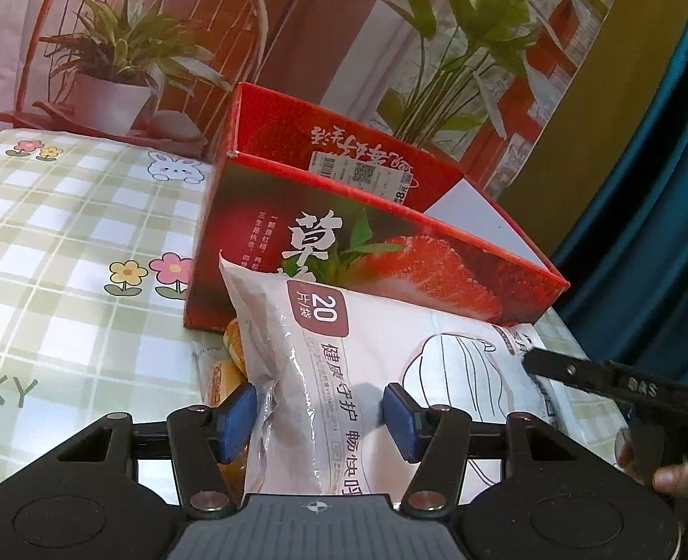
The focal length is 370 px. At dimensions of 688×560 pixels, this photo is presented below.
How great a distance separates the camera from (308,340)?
14.8 cm

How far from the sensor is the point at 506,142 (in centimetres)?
58.5

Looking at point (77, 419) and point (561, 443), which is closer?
point (561, 443)

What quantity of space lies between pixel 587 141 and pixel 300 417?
2.579ft

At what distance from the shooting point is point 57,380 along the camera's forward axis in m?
0.151

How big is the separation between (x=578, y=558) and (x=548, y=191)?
781mm

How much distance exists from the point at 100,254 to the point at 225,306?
117 millimetres

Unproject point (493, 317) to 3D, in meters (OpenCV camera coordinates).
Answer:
(0.123, 0.030, 0.284)

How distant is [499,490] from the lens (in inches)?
2.27

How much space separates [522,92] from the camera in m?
0.526

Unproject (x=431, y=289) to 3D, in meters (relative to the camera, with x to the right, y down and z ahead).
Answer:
(0.060, 0.006, 0.247)

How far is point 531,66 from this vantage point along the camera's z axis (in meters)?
0.495

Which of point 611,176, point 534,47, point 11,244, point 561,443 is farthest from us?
point 611,176

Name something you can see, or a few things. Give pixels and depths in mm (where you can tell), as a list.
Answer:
- small orange snack packet (221, 371): 176 mm
- open red strawberry box (373, 248): 215 mm
- white plastic mask bag (373, 366)

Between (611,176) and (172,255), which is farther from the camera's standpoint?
(611,176)

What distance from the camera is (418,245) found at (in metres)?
0.220

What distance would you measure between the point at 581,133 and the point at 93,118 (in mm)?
873

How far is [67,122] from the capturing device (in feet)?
1.354
